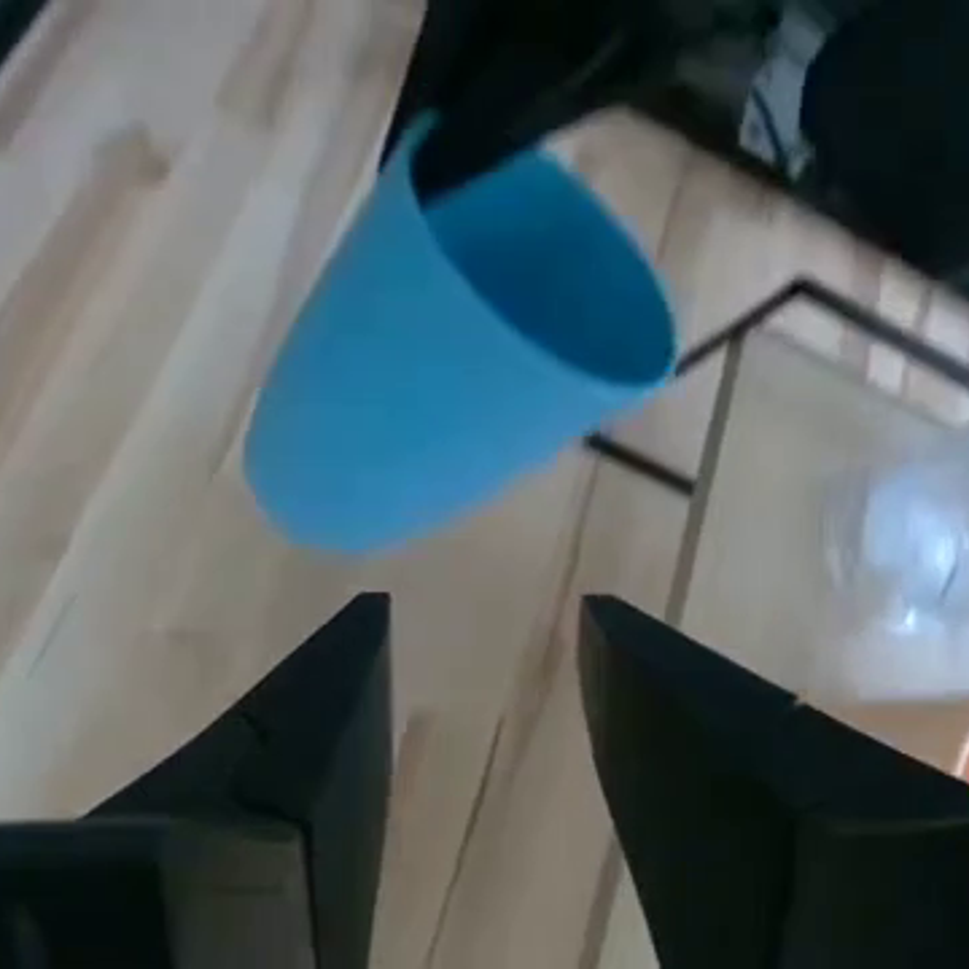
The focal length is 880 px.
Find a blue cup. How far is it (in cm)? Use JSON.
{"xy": [477, 340], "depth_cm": 16.6}
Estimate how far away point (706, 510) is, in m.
0.329
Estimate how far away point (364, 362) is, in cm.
18.7
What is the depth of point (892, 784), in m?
0.065
